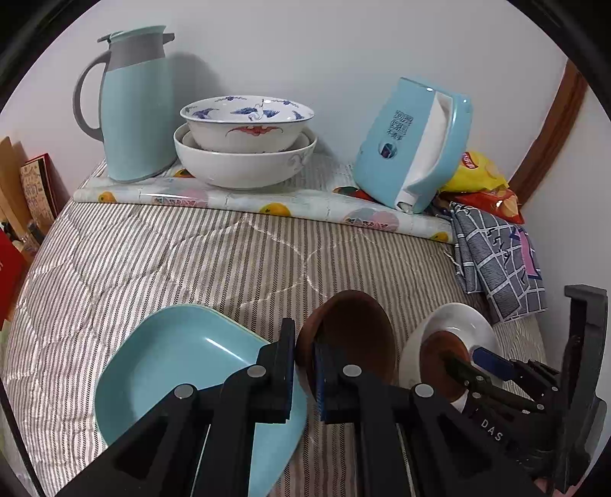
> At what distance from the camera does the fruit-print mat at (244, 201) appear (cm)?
Approx. 26.7 cm.
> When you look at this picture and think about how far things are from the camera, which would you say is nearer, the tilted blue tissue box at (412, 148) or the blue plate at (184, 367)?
The blue plate.
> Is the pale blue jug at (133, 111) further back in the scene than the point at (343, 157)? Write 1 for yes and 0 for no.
0
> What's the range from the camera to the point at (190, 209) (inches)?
Approx. 10.6 in.
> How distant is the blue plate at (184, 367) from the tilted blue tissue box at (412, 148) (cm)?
Approx. 35.2 cm.
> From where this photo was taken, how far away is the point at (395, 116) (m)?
Approx. 0.255 m.
